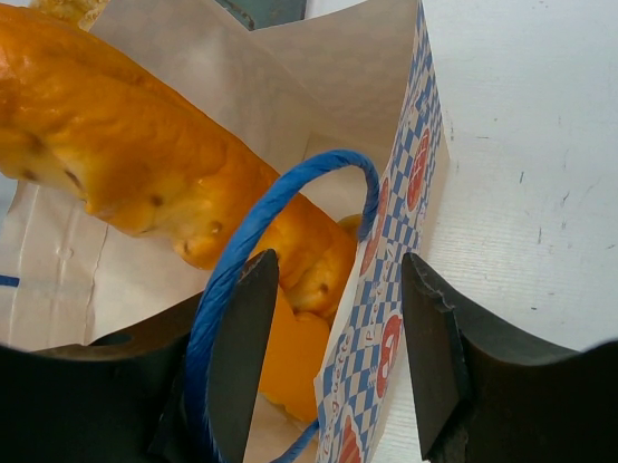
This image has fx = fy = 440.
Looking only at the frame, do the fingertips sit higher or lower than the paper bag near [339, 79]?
The fingertips are lower in the frame.
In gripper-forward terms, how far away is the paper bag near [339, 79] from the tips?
Estimated 6.3 in.
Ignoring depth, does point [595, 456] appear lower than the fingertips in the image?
Yes.
